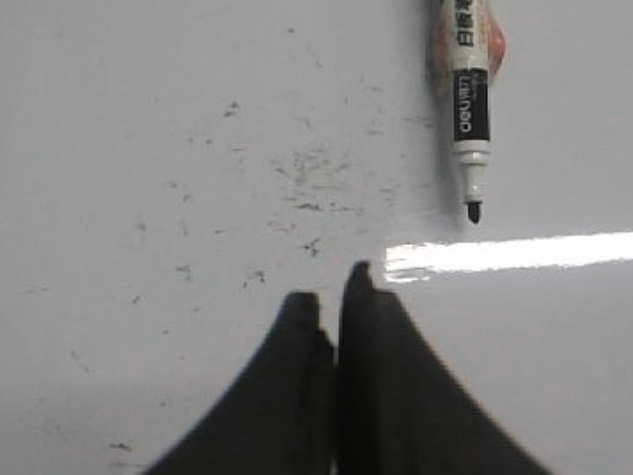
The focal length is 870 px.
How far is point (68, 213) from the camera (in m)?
0.343
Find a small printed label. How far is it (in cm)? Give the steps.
Position in the image: (472, 96)
Opposite edges: (469, 69), (472, 138)
Size in the image = sqrt((472 - 469)^2 + (138 - 69)^2) = 69 px
Actual size: about 2.7 cm
Distance = focal length * actual size / size in the image = 870 * 2.7 / 69 = 34.0 cm
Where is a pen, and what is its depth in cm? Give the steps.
Position in the image: (468, 45)
Opposite edges: (436, 48), (502, 47)
Size in the image = sqrt((502 - 436)^2 + (48 - 47)^2) = 66 px
Actual size: about 2.7 cm
Distance = focal length * actual size / size in the image = 870 * 2.7 / 66 = 35.6 cm
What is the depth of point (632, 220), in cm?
34.7
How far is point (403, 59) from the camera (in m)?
0.358
